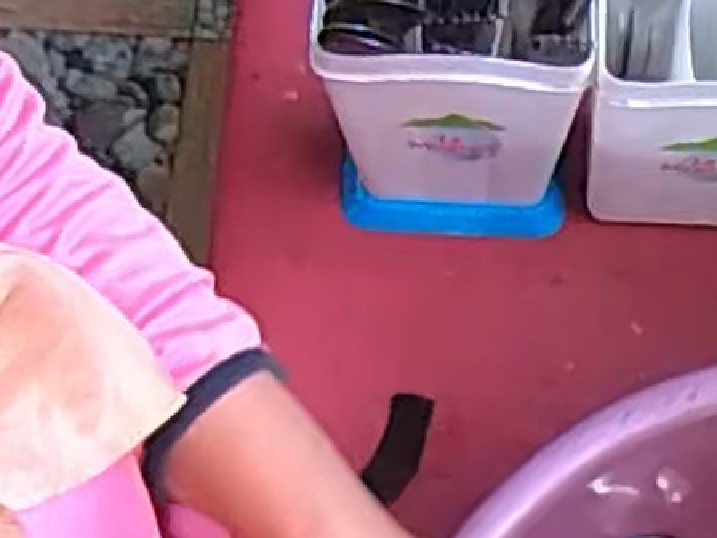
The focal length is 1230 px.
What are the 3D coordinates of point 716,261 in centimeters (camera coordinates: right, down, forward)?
(19.6, -0.4, 65.5)

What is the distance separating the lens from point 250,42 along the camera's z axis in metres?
0.726

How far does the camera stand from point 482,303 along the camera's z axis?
0.668 m

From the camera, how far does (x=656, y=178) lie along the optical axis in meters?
0.594

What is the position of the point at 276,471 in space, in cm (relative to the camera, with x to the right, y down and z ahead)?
(-2.2, 5.8, 36.3)

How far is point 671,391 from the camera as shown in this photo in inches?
19.68

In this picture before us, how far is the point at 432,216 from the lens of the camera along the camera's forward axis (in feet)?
2.172

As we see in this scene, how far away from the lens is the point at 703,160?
575mm

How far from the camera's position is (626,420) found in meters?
0.501

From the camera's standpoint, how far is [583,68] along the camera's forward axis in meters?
0.516

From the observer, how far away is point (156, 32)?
152.5 cm

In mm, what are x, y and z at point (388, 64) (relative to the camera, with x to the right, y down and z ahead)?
(14, -86, 524)
